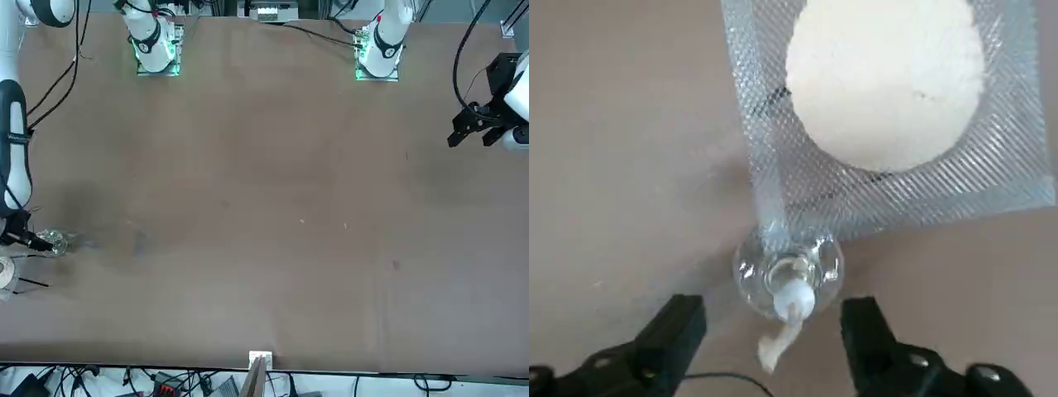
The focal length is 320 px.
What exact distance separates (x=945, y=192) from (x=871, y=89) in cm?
5.4

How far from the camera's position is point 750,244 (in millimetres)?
267

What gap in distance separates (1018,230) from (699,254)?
279 mm

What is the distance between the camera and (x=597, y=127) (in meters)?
0.25

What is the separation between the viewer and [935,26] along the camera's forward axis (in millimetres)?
128

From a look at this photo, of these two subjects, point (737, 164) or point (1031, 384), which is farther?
point (1031, 384)

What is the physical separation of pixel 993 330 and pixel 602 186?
0.36 meters

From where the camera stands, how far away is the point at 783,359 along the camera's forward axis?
0.28 m

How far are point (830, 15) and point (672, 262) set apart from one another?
0.22m

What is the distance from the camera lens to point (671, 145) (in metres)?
0.25

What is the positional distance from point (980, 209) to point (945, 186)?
18 millimetres

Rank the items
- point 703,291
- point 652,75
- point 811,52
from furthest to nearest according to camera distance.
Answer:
point 703,291, point 652,75, point 811,52

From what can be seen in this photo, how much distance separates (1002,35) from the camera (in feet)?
0.43

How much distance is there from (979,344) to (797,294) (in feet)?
0.73

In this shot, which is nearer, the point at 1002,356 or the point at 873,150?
the point at 873,150

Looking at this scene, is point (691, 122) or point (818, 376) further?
point (818, 376)

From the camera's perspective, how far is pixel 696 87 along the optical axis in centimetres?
24.7

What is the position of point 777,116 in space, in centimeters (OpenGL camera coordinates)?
(-0.8, 3.5, -13.0)

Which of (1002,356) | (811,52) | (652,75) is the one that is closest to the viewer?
(811,52)

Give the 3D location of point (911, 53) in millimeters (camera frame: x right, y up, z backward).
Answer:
(47, 60, -129)

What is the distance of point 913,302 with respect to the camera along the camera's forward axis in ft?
0.93

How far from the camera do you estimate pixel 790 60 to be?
12.7cm

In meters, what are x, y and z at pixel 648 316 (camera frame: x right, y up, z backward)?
(-0.126, -0.098, -0.271)
